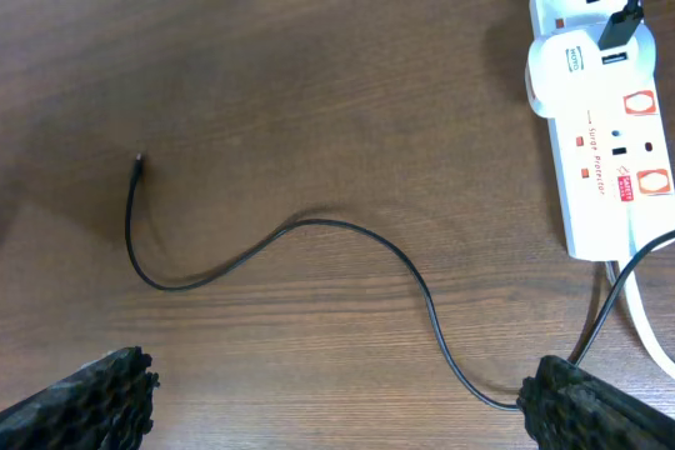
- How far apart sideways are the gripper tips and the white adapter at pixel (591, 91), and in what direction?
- Around 0.154 meters right.
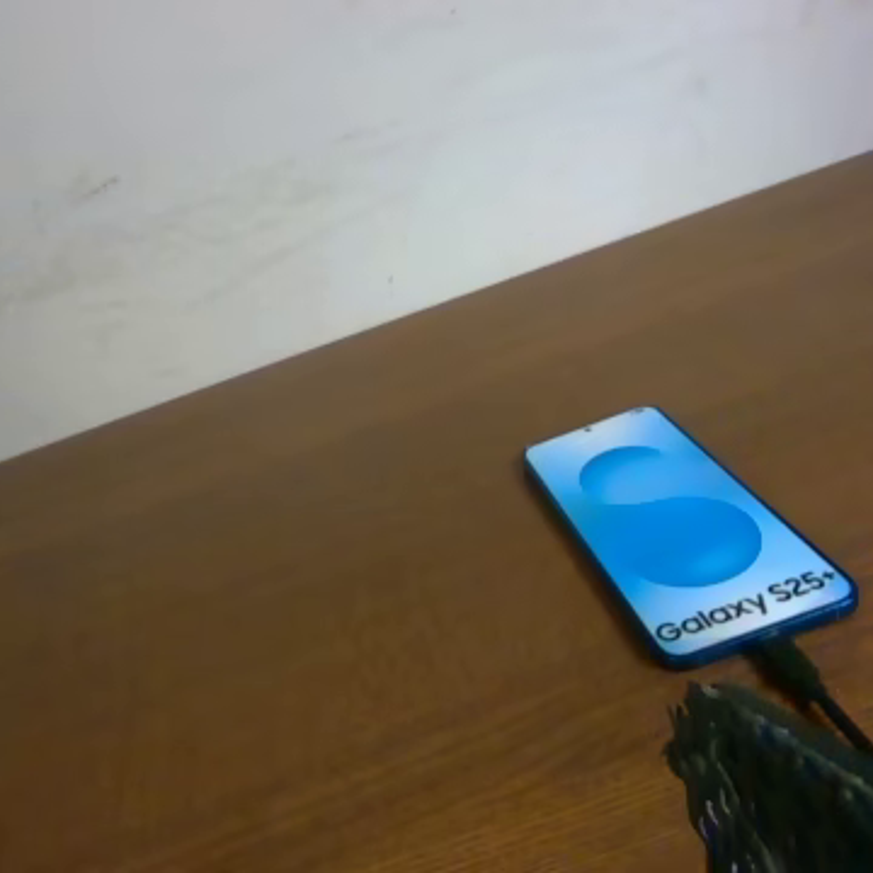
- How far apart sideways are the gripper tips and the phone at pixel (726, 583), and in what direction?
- Around 0.152 meters right.
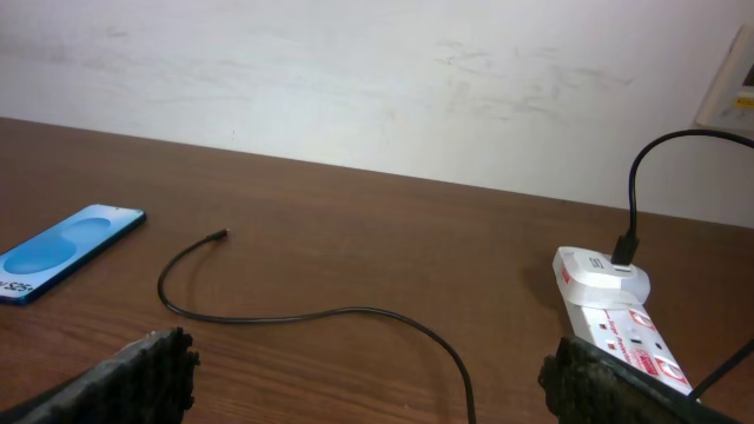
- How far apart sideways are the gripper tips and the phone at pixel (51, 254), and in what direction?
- Around 0.318 meters left.
